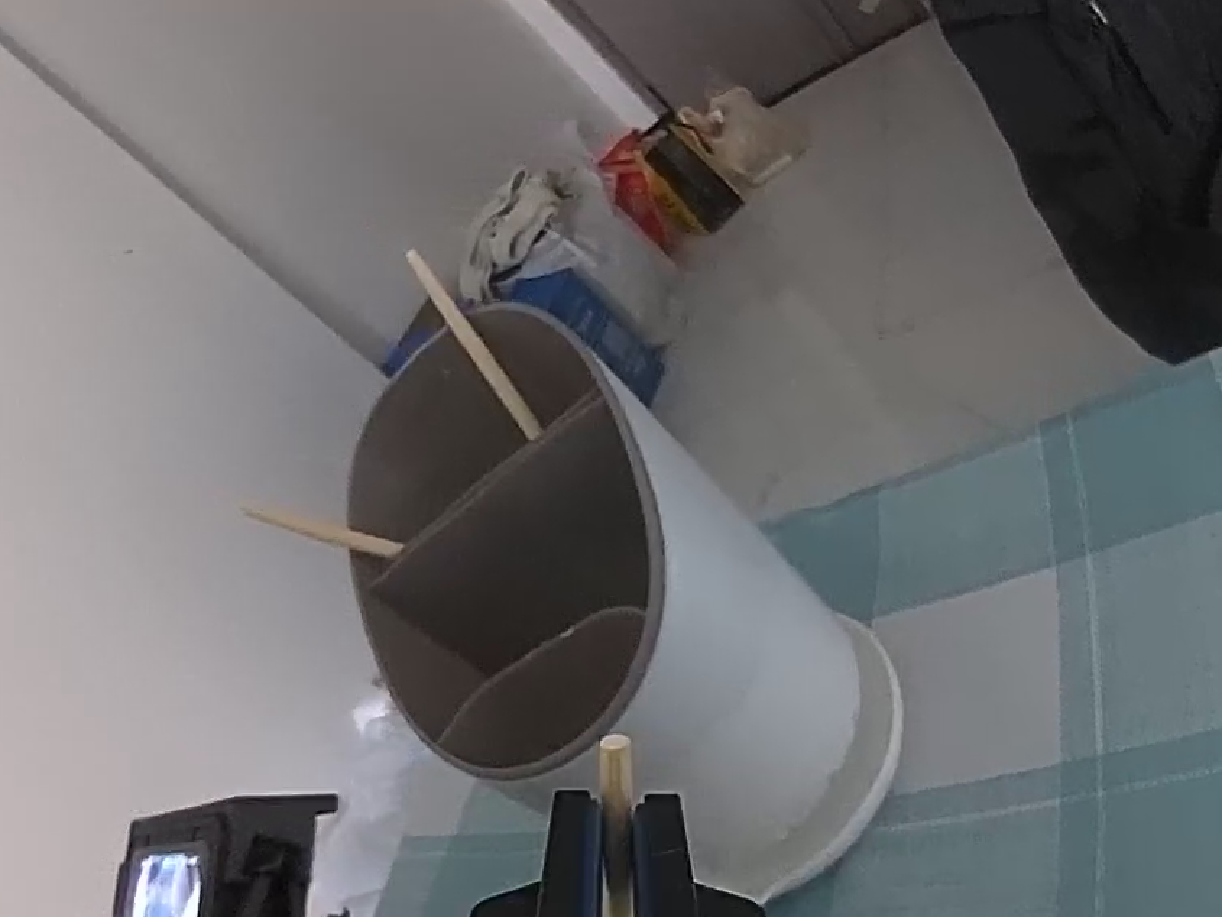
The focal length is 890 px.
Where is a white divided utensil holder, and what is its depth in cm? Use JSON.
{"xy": [702, 664], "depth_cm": 21.9}
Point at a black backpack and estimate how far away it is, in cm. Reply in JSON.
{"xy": [1102, 18], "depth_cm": 28.2}
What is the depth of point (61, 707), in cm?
94.6
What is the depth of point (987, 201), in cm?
122.3
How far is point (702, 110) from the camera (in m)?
1.931
